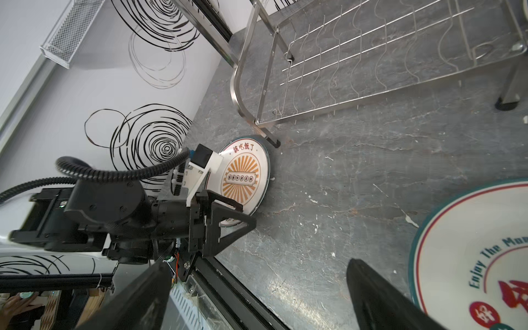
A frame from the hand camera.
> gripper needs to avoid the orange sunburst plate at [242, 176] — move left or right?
Right.
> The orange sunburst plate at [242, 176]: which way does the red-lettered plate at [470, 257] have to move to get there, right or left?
Left.
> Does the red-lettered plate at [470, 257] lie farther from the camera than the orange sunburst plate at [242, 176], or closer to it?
Closer.
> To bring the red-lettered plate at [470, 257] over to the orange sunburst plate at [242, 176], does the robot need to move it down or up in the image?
Up.
